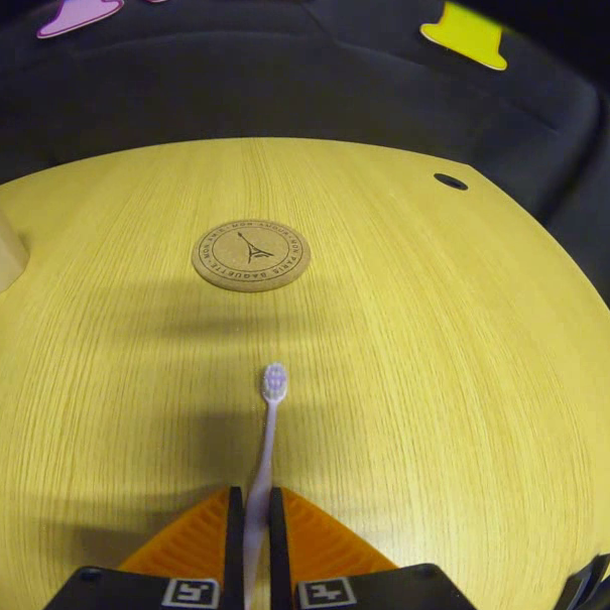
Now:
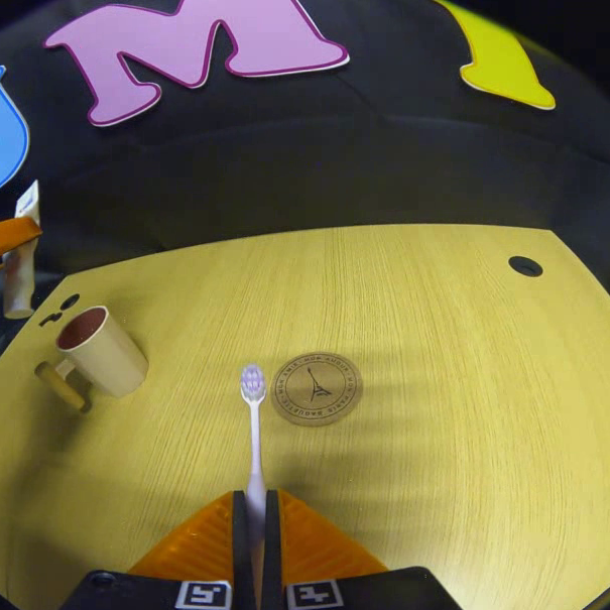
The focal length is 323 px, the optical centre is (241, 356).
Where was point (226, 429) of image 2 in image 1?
[136, 306]
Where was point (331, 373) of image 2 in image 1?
[268, 237]
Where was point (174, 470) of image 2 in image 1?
[66, 369]
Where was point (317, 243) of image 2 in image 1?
[231, 146]
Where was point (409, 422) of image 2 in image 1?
[375, 289]
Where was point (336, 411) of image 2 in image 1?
[283, 272]
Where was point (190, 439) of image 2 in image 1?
[85, 326]
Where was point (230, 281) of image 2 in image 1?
[132, 176]
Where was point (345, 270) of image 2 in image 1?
[265, 164]
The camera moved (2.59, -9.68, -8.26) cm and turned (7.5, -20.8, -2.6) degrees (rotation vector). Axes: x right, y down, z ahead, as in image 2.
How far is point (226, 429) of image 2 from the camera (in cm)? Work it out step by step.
Match in image 1: (136, 306)
Lens distortion: too large to triangulate
Depth ≈ 32.6 cm
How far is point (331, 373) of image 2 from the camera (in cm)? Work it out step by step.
Match in image 1: (268, 237)
Lens distortion: too large to triangulate
Depth ≈ 33.5 cm
